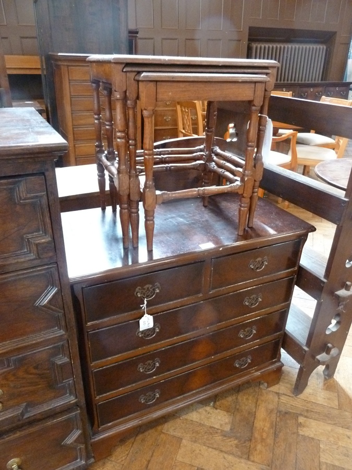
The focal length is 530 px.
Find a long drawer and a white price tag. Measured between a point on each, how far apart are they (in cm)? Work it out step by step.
Long drawer: pixel (188, 318), depth ≈ 164.6 cm
White price tag: pixel (145, 319), depth ≈ 154.9 cm
Offset across the image ≈ 12.8 cm
Depth offset = 164.6 - 154.9 = 9.7 cm
Distance = sqrt(offset across the image^2 + depth offset^2) = sqrt(12.8^2 + 9.7^2) = 16.1 cm
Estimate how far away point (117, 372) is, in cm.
160.8
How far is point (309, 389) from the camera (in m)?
2.000
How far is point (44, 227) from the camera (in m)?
1.280
